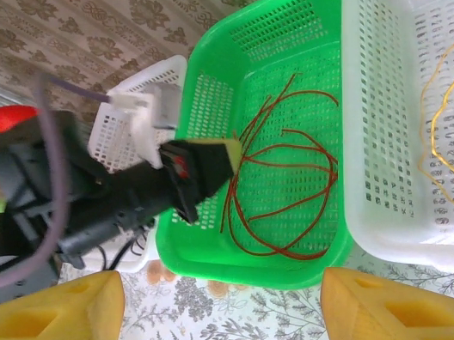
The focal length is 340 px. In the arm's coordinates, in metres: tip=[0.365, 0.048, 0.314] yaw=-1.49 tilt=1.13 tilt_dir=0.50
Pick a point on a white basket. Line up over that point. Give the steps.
White basket: pixel (411, 3)
Going straight down, the gripper lands at: (447, 327)
Offset right in the image ≈ 0.078 m (measured in the arm's xy plane; from this camera angle, the point appears left of the landing spot)
Offset up in the image ≈ 0.343 m
Image right, in the arm's axes = (cos(yaw), sin(yaw)) = (cos(-1.49), sin(-1.49)) = (0.081, -0.997)
Image up, in the arm's axes = (-sin(yaw), cos(yaw)) = (0.997, 0.081)
Move = offset right × image right + offset up × image up = 0.078 × (0.081, -0.997) + 0.343 × (0.997, 0.081) = (0.348, -0.050) m
Target = tip + move = (0.365, 0.048) + (0.348, -0.050) = (0.713, -0.002) m
Distance to move = √(0.348² + (-0.050)²) = 0.352 m
Lined up already (within 0.02 m)? 0.352 ≥ 0.02, so no
